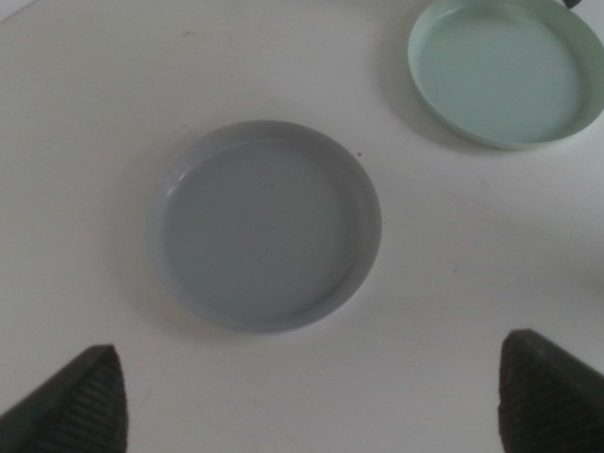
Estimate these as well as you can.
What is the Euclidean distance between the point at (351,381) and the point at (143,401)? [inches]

About 6.0 in, straight-line.

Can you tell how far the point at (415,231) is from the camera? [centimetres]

Close to 52.1 cm.

